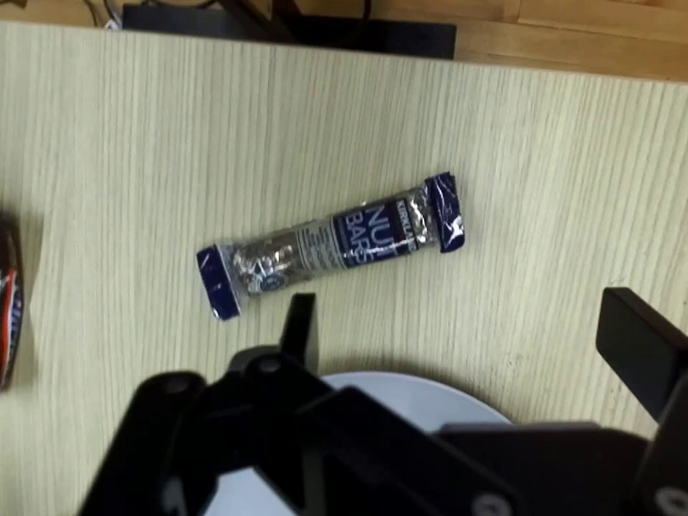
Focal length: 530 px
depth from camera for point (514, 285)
328mm

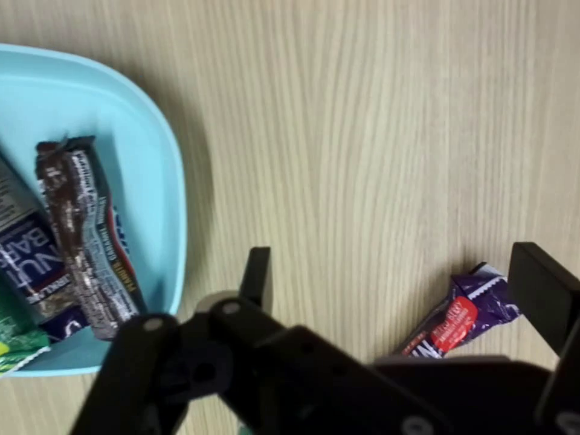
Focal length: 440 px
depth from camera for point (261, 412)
100mm

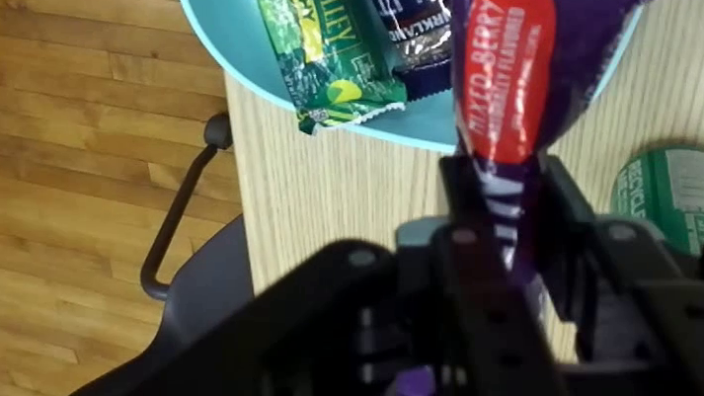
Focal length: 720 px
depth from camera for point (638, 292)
103mm

